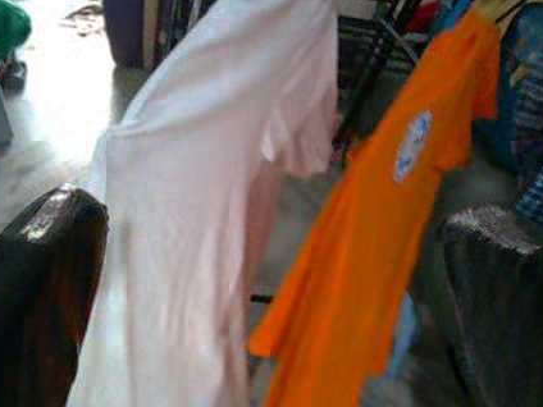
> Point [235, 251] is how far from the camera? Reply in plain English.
The z-distance from the camera to point [235, 251] is 579 mm.
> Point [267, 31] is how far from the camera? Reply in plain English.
The z-distance from the camera to point [267, 31] is 503 mm.
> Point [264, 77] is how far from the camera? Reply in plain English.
The z-distance from the camera to point [264, 77] is 522 mm.
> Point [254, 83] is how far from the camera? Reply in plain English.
The z-distance from the camera to point [254, 83] is 510 mm.
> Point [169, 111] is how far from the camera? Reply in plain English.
The z-distance from the camera to point [169, 111] is 431 mm.
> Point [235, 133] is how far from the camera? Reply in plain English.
The z-distance from the camera to point [235, 133] is 512 mm.
